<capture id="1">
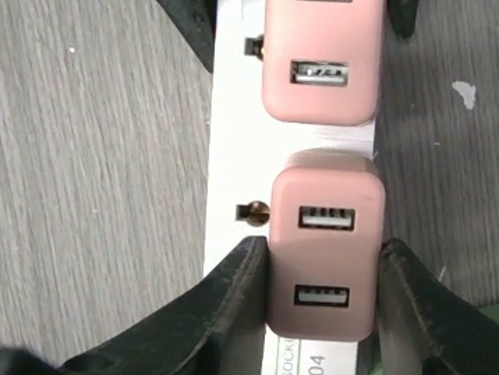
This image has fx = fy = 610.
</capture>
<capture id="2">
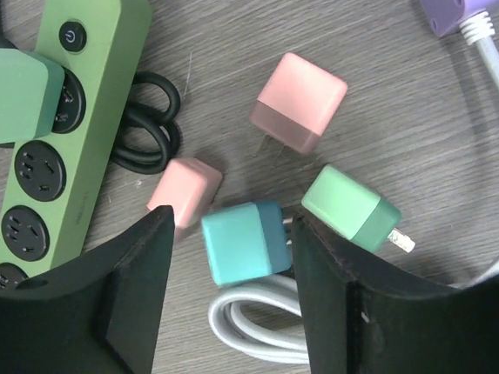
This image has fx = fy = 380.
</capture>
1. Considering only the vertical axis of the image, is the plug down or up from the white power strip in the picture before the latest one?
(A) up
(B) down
A
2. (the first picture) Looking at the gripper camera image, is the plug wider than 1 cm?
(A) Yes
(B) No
A
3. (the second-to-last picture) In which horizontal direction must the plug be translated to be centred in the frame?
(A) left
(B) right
A
